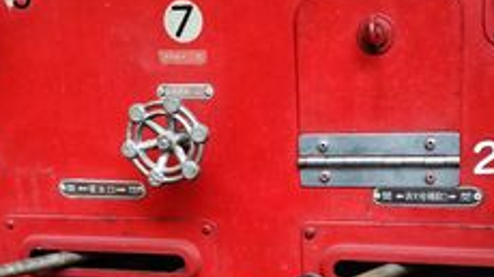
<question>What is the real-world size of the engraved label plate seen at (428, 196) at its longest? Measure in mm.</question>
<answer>Roughly 94 mm</answer>
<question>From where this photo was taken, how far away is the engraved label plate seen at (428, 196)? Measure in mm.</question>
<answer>Roughly 900 mm</answer>
